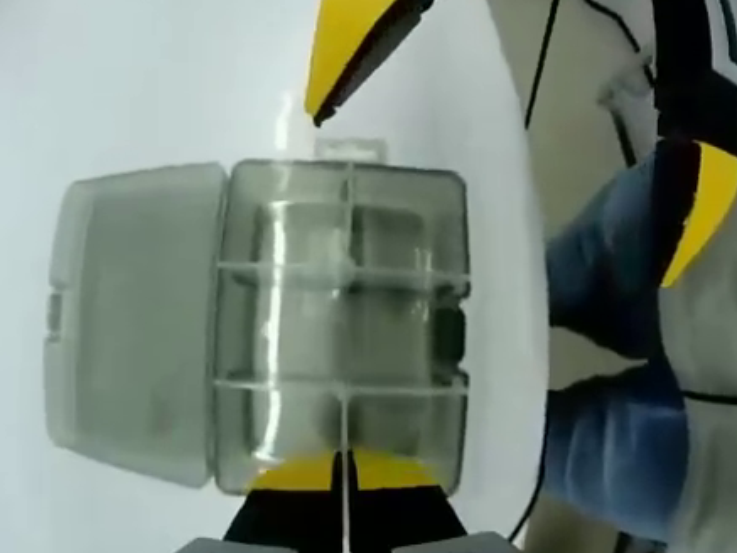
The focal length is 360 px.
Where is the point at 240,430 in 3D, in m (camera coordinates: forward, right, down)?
(0.175, -0.070, 0.085)

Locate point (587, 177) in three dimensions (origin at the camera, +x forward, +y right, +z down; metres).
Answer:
(1.185, 0.869, -0.394)

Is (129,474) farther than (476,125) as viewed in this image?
No

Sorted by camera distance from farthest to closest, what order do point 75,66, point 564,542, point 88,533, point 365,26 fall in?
point 564,542
point 75,66
point 88,533
point 365,26

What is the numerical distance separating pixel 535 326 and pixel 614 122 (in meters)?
1.704

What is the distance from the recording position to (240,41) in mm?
227

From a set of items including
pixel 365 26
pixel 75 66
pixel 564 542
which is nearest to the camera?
pixel 365 26

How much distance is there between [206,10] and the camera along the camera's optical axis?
23.0 cm

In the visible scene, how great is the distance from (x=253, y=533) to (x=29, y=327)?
9.73 inches

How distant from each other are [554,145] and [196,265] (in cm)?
139.1

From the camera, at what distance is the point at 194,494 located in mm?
171

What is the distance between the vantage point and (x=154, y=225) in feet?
0.608

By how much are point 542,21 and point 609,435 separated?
2.024m

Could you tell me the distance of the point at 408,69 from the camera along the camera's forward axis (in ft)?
0.786

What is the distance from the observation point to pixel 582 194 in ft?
3.819

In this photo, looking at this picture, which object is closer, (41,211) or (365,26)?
(365,26)

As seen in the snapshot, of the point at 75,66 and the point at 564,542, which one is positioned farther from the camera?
the point at 564,542

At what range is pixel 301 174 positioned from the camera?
0.175 meters

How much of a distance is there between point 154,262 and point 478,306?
0.197 metres

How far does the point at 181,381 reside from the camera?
0.167 meters

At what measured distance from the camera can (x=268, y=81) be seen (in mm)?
223

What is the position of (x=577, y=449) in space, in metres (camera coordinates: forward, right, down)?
(0.306, 0.231, 0.181)

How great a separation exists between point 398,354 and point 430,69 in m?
0.211
